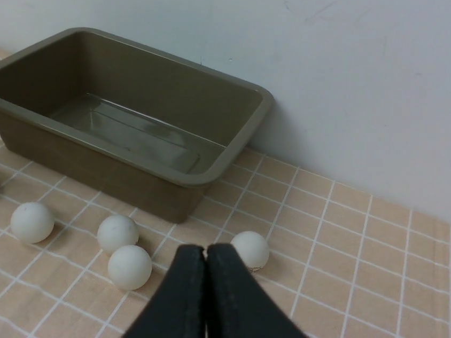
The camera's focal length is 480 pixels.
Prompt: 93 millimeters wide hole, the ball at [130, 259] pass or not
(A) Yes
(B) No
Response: A

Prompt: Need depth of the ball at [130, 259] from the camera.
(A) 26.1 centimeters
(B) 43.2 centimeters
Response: B

